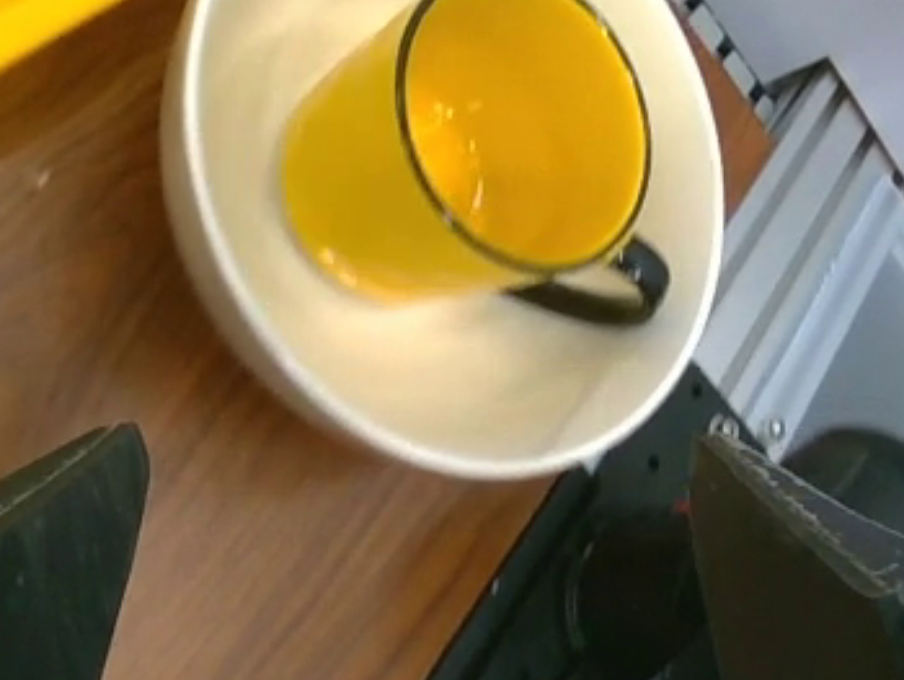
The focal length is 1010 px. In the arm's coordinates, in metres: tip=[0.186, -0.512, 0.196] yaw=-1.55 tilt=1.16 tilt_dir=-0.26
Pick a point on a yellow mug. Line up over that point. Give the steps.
Yellow mug: at (471, 153)
Spot straight below the gripper: (103, 495)
Error right in the picture ≈ 0.107 m
Error up in the picture ≈ 0.119 m
Picture right, in the arm's axes = (cos(yaw), sin(yaw)) = (cos(-1.55), sin(-1.55)) = (0.021, -1.000)
Picture up, in the arm's axes = (-sin(yaw), cos(yaw)) = (1.000, 0.021)
Move = error right · picture right + error up · picture up = 0.107 · (0.021, -1.000) + 0.119 · (1.000, 0.021) = (0.121, -0.105) m
Target = tip + move = (0.186, -0.512) + (0.121, -0.105) = (0.307, -0.617) m
Distance to move = √(0.121² + (-0.105)²) = 0.160 m
Lined up already (within 0.02 m)? 0.160 ≥ 0.02, so no
